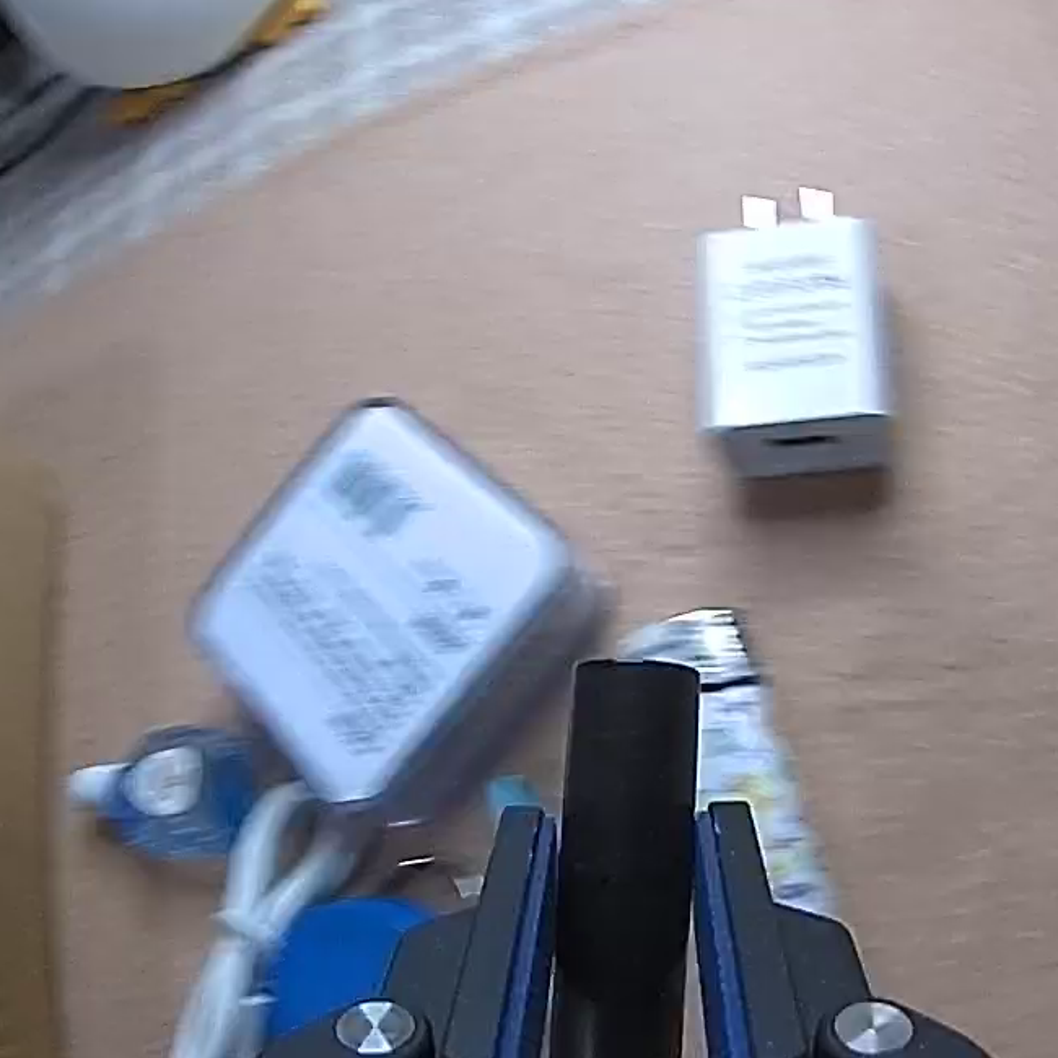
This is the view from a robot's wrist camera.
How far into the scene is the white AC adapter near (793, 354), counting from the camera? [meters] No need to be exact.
Maybe 0.19 meters.
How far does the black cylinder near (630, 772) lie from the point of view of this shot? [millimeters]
The depth is 119 millimeters.
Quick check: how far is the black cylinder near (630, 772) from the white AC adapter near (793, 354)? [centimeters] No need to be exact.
10 centimeters
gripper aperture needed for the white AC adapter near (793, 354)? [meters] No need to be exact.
Roughly 0.04 meters.
